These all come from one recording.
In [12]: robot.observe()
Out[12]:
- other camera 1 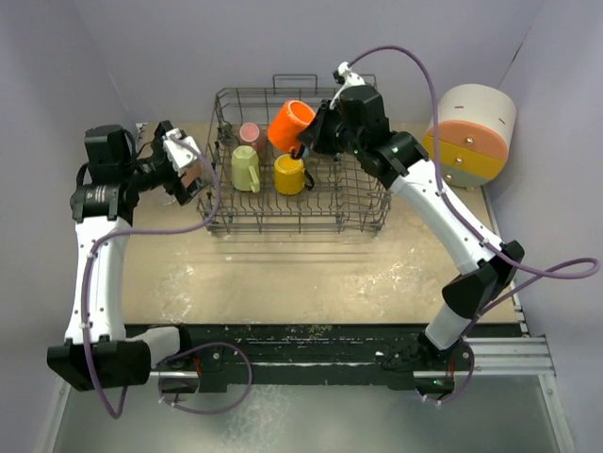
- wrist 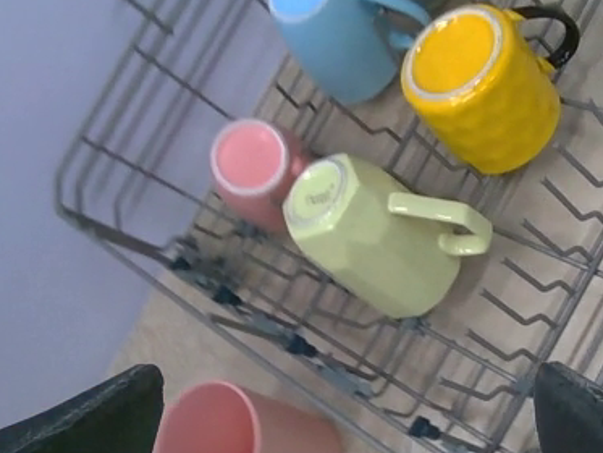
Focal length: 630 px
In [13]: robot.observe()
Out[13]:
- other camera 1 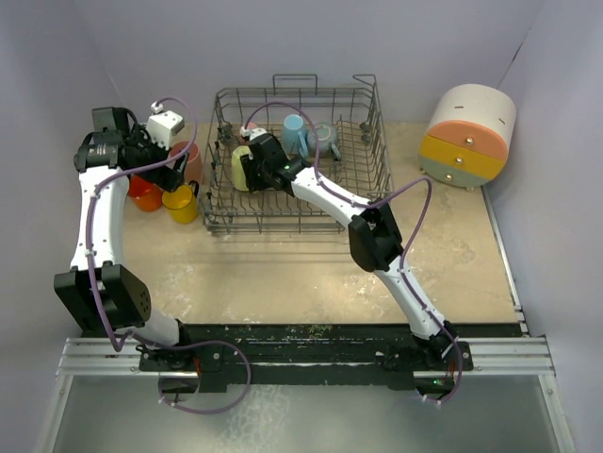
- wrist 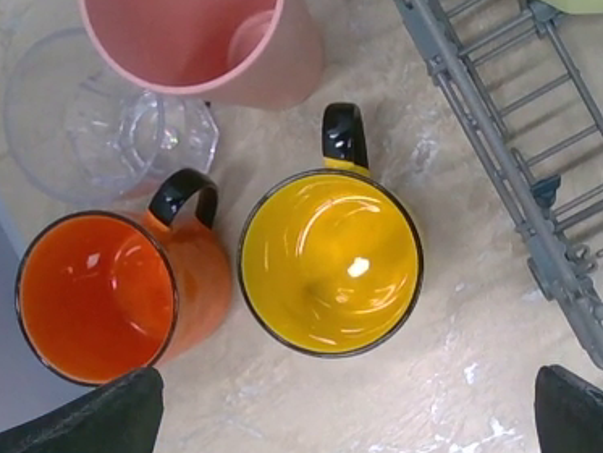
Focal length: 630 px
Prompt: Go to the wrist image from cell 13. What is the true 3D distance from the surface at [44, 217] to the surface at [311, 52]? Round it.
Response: Approx. 21 centimetres.

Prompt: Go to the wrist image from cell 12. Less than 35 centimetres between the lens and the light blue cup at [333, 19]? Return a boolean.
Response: False

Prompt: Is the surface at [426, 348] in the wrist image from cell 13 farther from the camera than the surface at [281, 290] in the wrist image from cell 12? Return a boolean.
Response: False

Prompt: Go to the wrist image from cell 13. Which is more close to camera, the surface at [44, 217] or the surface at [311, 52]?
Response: The surface at [311, 52].

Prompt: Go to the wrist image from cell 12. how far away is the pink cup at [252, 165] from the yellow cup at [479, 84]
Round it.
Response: Approx. 17 centimetres.

